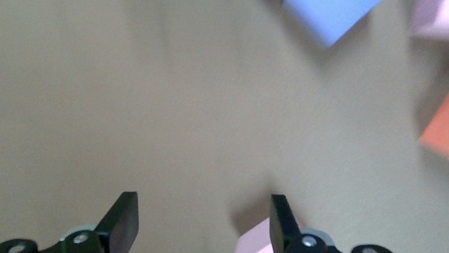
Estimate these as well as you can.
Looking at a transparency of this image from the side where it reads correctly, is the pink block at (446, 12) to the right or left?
right

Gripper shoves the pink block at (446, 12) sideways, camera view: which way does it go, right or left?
right

